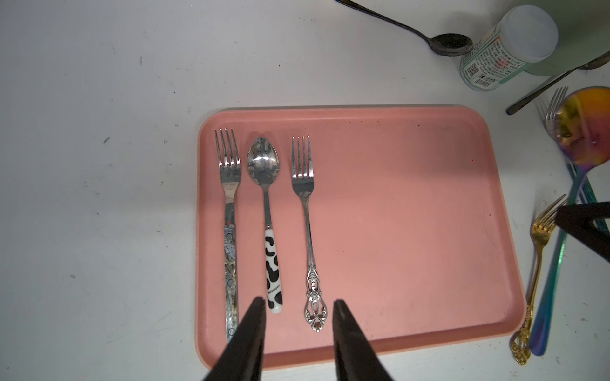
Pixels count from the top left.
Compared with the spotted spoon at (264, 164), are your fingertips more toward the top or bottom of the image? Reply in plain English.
The fingertips are nearer the bottom of the image than the spotted spoon at (264, 164).
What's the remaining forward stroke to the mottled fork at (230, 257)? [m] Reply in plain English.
The axial distance from the jaws to the mottled fork at (230, 257) is 0.113 m.
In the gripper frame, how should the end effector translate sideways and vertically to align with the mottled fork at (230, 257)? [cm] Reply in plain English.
In the end effector's frame, pointing the fingers straight at the mottled fork at (230, 257) calls for a shift of 7.7 cm to the left and 8.3 cm down.
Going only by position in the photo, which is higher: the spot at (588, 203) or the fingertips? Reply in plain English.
The spot at (588, 203) is higher in the photo.
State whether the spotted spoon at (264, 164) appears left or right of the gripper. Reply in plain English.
With respect to the fingers, the spotted spoon at (264, 164) is located on the left.
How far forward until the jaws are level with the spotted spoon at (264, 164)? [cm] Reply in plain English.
The forward distance from the fingertips along the gripper's axis to the spotted spoon at (264, 164) is 17.0 cm.
